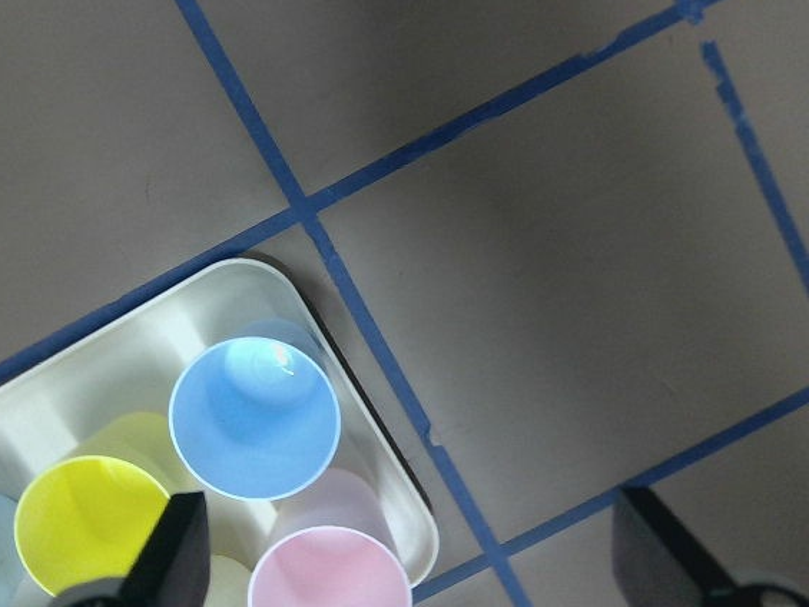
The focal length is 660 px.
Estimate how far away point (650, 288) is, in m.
0.386
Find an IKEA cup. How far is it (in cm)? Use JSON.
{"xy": [254, 405], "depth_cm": 37.6}
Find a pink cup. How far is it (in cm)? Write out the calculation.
Position in the image: (324, 564)
Edges: (257, 566), (401, 566)
Size in the image = 401 - 257 = 144 px
Actual size: about 7.0 cm
Distance = focal length * actual size / size in the image = 660 * 7.0 / 144 = 32.1 cm
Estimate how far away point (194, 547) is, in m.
0.134
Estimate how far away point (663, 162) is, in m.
0.375
